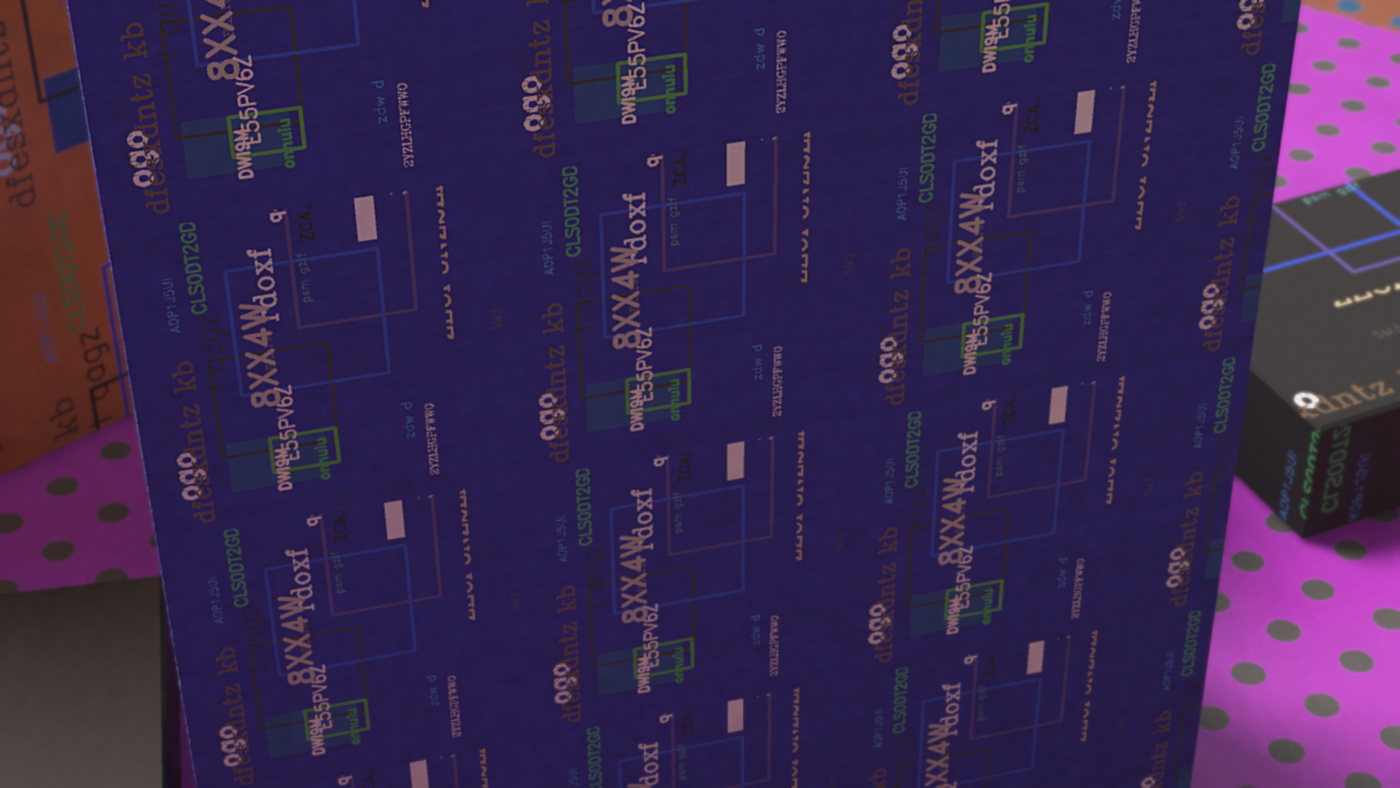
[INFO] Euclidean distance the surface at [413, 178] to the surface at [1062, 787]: 17.3 centimetres
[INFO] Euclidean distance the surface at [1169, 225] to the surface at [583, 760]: 12.4 centimetres
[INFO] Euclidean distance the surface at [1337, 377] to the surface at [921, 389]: 17.1 centimetres
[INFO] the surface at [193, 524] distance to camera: 37.1 centimetres
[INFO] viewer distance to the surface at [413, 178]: 34.8 centimetres
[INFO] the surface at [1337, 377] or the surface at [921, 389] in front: The surface at [921, 389]
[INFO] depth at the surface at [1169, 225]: 38.7 centimetres
